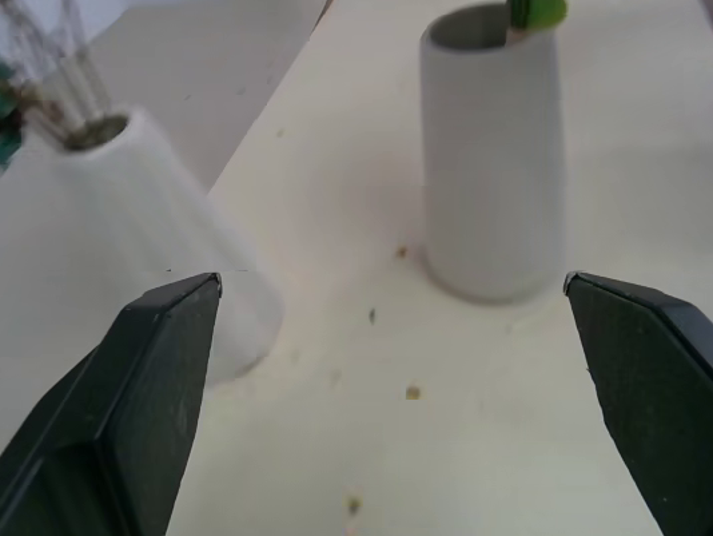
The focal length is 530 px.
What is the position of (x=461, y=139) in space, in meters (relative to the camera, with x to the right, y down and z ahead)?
(0.046, -0.056, 0.228)

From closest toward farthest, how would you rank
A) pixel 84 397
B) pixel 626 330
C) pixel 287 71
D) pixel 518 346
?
1. pixel 84 397
2. pixel 626 330
3. pixel 518 346
4. pixel 287 71

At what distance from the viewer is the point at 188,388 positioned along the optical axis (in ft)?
0.271

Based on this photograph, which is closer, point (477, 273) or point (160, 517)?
point (160, 517)

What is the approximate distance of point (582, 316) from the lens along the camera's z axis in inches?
3.85

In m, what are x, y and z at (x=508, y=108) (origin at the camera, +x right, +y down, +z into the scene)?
(0.062, -0.065, 0.214)

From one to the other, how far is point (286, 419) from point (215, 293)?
193mm

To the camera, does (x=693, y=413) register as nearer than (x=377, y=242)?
Yes

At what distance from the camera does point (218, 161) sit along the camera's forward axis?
0.466m

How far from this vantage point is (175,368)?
0.251ft

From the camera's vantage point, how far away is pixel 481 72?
0.206 m

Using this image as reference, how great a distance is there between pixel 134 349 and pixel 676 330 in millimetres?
73

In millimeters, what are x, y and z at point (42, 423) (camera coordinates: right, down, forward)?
(-36, 18, 60)

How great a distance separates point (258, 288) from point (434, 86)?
142mm

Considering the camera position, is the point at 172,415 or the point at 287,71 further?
the point at 287,71

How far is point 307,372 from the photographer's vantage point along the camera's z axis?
29.2 centimetres

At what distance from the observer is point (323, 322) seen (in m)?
0.313

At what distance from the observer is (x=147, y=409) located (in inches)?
2.62

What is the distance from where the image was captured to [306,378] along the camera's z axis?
11.38 inches

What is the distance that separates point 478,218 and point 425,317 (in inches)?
2.87

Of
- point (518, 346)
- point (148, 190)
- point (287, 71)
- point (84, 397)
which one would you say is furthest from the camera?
point (287, 71)

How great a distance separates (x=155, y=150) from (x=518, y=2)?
0.539ft

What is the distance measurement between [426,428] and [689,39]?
1.341ft
